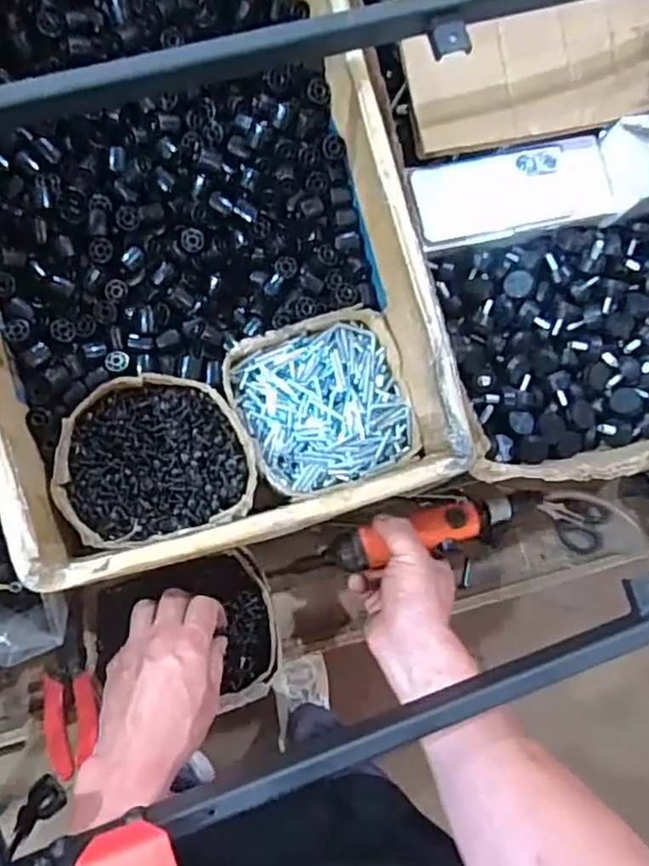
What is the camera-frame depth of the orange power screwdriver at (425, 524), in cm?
64.7
